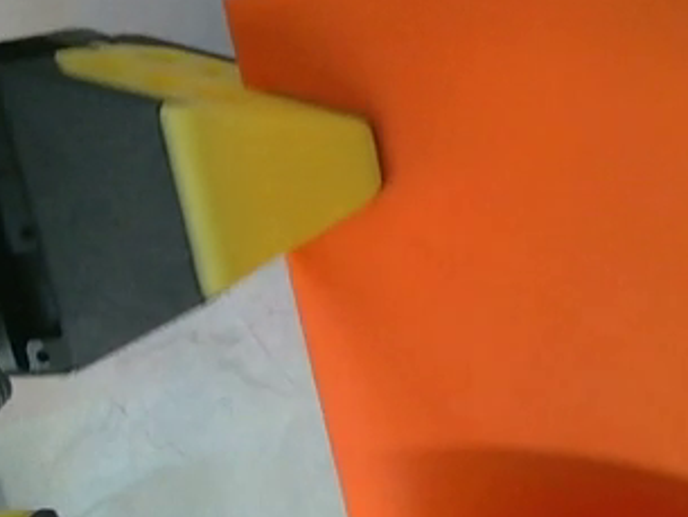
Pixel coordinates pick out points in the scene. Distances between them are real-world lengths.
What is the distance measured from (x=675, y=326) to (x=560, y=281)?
21 mm

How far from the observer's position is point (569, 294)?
0.507 ft

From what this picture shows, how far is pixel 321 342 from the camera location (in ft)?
0.598

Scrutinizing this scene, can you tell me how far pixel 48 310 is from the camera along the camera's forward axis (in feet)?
0.585

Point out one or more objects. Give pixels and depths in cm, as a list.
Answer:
- paper [560, 242]: 15.3 cm

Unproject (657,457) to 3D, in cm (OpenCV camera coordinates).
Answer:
(5.4, 3.4, 15.2)

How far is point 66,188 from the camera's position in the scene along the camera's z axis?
0.160 meters

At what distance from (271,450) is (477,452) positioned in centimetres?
11.2

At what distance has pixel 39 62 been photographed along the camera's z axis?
0.531 ft

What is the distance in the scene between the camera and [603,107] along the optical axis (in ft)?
0.475

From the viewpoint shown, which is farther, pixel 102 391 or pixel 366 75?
pixel 102 391

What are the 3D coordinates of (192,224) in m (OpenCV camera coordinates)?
(-0.026, -0.006, 0.153)

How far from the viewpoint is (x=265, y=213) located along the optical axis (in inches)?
6.16

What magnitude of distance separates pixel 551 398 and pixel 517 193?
1.49 inches

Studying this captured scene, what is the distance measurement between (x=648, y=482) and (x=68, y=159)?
116mm

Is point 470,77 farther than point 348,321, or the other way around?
point 348,321

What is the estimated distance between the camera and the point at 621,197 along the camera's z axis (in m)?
0.146

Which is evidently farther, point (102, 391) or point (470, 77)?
point (102, 391)
